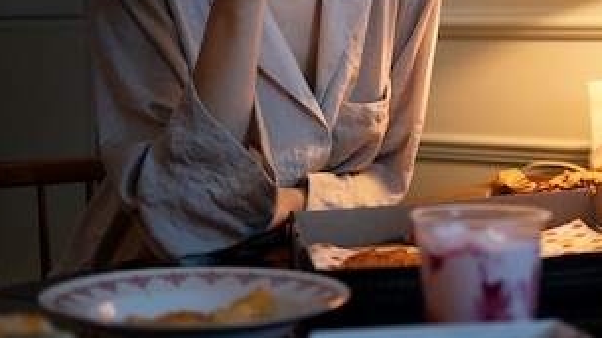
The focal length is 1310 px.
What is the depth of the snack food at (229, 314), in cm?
94.2
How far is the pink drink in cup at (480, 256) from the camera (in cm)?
90.3
